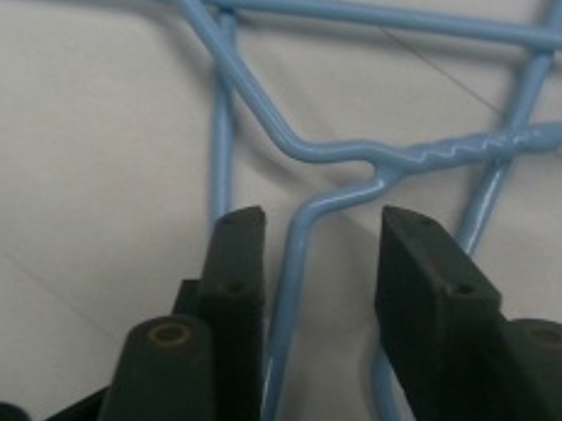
Find the depth of pixel (x=412, y=88).
Answer: Approx. 12.2cm.
From this vantage point, how far off is pixel (x=504, y=254)?
Answer: Approx. 11.7cm.
What's the as-the-crow-flies distance from pixel (x=176, y=198) to pixel (x=169, y=237)?
Answer: Approx. 0.9cm.
depth check: pixel (x=169, y=237) vs pixel (x=558, y=368), which is farther
Answer: Pixel (x=169, y=237).
How far does pixel (x=558, y=368) sit from pixel (x=412, y=88)?
Answer: Approx. 7.5cm.
How much is the distance from pixel (x=79, y=256) to pixel (x=385, y=79)?
Answer: Approx. 8.0cm.
